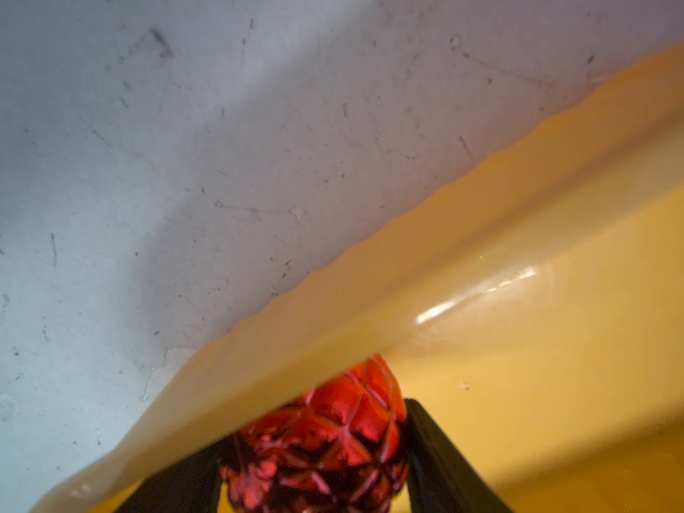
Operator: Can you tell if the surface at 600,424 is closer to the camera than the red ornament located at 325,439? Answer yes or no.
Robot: no
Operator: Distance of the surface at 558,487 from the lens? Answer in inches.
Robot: roughly 5.4 in
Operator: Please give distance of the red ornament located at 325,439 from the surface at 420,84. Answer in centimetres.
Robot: roughly 9.4 cm
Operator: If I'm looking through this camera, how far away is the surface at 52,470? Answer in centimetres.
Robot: roughly 14.2 cm
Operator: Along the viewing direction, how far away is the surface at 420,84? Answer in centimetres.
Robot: roughly 8.6 cm
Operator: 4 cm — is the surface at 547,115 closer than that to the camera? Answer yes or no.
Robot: no
